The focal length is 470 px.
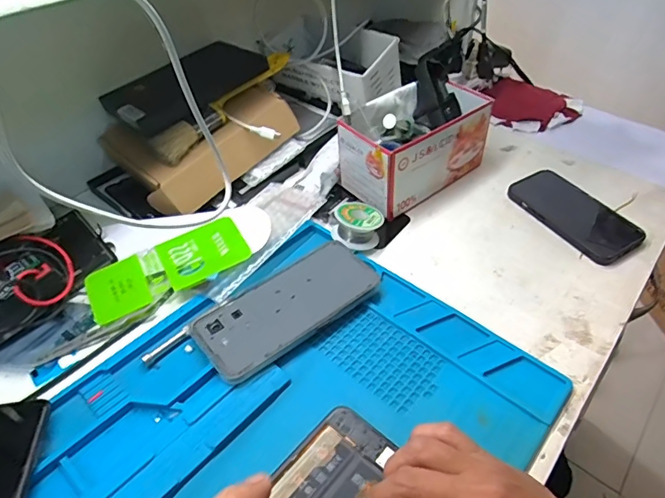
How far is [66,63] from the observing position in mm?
544

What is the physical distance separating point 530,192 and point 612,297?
160 mm

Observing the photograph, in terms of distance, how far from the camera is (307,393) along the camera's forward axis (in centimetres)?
39.6

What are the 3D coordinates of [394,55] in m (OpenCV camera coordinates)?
(0.088, -0.275, 0.660)

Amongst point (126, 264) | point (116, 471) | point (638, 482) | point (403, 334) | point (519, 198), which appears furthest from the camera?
point (638, 482)

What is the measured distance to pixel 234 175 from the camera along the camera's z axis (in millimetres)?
584

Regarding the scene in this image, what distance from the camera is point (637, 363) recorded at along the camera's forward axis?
1189 millimetres

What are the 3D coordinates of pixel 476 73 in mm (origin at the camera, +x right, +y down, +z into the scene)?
(237, -288, 753)

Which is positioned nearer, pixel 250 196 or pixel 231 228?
pixel 231 228

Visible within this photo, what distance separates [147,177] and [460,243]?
0.36 meters

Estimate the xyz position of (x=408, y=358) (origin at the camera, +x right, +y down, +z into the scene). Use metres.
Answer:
(0.068, 0.099, 0.417)

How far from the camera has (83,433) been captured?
14.97 inches

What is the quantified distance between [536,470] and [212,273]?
336mm

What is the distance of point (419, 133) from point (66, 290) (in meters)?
0.43

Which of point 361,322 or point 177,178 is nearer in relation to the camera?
point 361,322

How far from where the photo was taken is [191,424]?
378 millimetres

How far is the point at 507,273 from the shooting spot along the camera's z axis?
1.587ft

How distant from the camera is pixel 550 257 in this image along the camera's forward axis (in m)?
0.49

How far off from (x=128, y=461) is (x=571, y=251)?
1.527 ft

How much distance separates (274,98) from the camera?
1.956 ft

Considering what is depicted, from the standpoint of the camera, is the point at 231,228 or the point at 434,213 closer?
the point at 231,228

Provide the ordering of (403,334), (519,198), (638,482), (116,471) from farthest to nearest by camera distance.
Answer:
1. (638,482)
2. (519,198)
3. (403,334)
4. (116,471)

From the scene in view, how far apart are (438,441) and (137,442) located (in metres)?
0.23
